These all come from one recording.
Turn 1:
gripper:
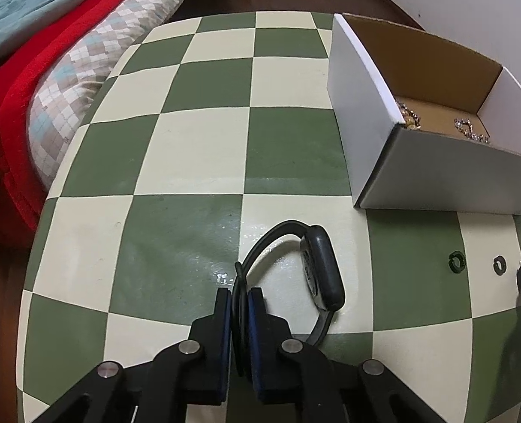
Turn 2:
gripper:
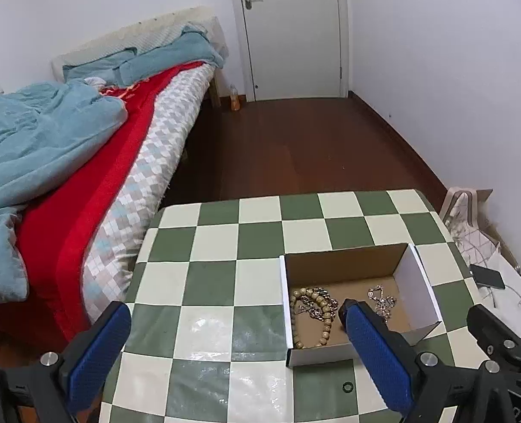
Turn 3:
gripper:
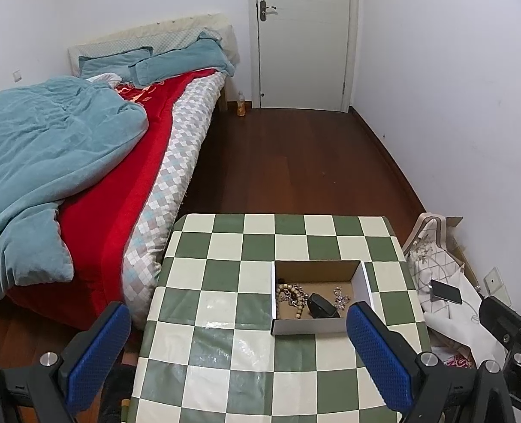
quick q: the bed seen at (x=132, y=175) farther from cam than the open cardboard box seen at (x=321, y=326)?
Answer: Yes
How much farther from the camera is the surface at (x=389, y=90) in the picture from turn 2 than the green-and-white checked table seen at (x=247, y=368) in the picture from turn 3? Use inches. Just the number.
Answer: 42.6
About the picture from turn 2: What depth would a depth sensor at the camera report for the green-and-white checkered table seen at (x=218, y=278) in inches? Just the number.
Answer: 14.7
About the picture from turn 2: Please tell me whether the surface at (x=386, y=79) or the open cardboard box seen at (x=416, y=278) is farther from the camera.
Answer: surface at (x=386, y=79)
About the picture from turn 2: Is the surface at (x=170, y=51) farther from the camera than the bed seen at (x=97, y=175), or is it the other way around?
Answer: surface at (x=170, y=51)
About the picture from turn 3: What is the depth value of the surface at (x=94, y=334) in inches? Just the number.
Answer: 3.0
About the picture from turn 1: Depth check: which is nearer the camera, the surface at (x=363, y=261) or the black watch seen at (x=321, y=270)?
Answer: black watch seen at (x=321, y=270)
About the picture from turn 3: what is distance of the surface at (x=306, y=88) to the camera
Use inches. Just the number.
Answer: 87.3
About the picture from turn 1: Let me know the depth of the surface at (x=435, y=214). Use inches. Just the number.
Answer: 5.8
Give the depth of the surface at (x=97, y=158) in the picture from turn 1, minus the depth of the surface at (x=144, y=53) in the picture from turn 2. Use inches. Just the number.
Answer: -57.1
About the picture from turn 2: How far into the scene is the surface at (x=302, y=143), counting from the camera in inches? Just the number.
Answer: 61.8
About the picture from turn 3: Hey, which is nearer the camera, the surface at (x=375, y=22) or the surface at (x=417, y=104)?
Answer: surface at (x=417, y=104)
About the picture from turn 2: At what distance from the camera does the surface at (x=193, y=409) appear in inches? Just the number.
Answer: 9.1
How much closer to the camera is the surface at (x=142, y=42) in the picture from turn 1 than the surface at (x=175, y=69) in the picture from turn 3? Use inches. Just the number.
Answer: 53.6
